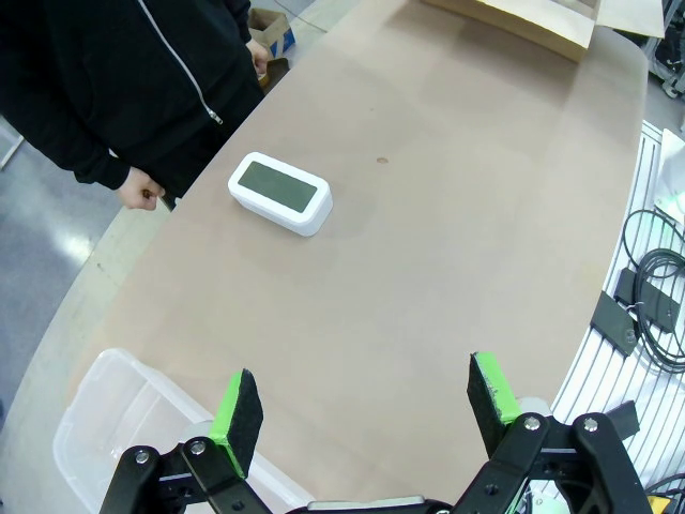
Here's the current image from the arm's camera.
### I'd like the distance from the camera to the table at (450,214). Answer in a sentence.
That's 500 millimetres.

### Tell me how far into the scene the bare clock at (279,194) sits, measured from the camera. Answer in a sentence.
I'd say 491 millimetres.

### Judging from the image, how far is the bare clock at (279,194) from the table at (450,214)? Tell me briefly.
About 226 millimetres, straight-line.

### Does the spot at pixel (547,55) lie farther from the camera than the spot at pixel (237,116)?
No

